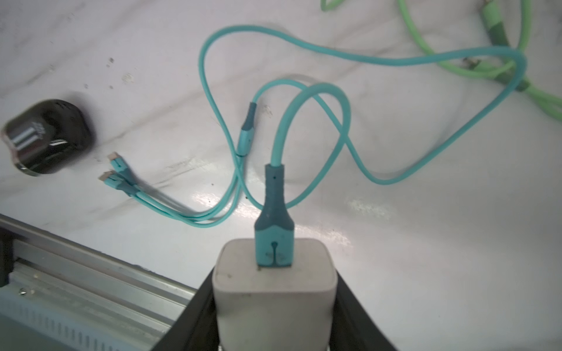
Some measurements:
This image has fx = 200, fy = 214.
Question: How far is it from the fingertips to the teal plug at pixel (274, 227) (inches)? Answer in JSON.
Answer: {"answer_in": 1.8}

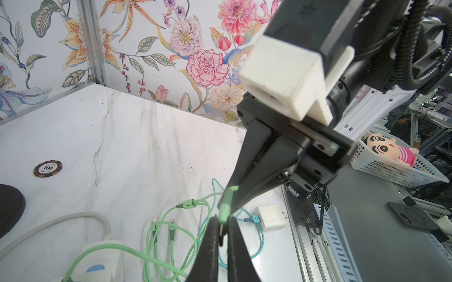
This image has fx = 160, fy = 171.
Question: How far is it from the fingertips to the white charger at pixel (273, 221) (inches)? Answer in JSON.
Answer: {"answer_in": 11.9}

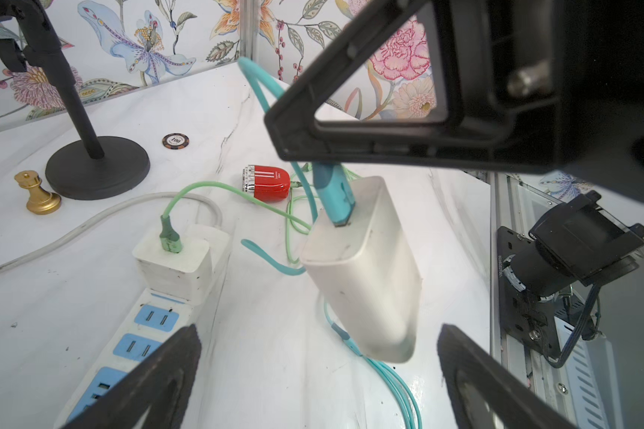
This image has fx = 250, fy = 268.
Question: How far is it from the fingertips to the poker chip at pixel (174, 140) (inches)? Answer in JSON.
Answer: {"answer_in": 17.1}

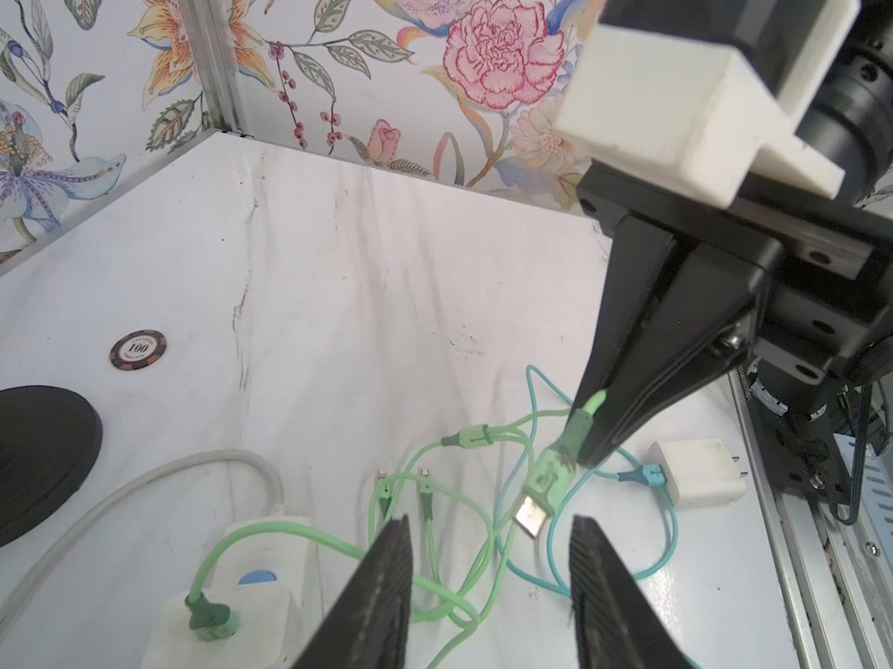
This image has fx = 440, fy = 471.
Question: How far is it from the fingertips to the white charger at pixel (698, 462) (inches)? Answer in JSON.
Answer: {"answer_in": 12.3}

